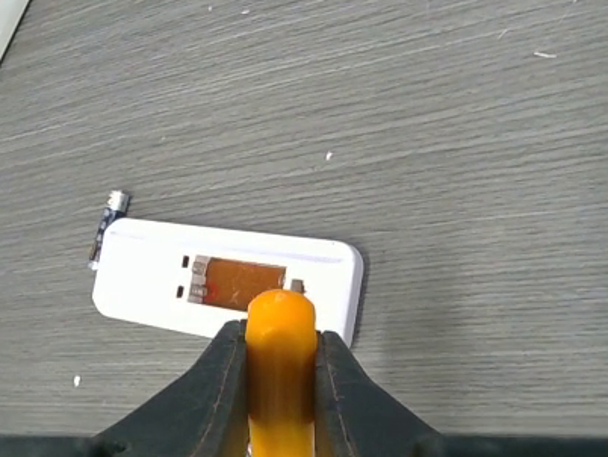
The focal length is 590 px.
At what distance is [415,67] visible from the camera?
0.850 feet

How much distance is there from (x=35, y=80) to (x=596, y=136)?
0.300 meters

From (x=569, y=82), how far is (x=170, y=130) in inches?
7.29

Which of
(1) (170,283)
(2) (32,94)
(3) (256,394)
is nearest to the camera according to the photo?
(3) (256,394)

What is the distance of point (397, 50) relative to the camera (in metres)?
0.264

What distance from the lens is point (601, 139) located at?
0.737 ft

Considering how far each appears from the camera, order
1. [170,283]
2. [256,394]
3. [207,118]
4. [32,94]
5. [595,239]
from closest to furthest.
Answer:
[256,394]
[595,239]
[170,283]
[207,118]
[32,94]

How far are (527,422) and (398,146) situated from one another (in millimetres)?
122

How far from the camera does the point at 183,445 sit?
0.241 ft

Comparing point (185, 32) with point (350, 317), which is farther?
point (185, 32)

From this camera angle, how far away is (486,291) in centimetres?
23.0

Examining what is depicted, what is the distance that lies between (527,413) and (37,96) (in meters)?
0.309

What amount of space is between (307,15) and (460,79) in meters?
0.082

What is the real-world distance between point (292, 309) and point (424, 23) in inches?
7.14

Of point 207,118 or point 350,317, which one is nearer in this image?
point 350,317

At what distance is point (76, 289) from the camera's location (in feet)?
1.018

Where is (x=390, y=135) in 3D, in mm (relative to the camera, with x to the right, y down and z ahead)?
(37, -40, 258)

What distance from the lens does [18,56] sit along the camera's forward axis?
14.16 inches

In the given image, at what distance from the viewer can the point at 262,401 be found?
0.129 m

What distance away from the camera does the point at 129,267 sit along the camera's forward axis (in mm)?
277

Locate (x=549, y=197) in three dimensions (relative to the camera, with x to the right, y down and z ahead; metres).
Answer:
(0.094, -0.012, 0.228)

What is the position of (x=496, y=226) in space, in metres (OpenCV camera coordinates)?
(0.075, -0.001, 0.234)

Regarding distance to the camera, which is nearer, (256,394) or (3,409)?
(256,394)
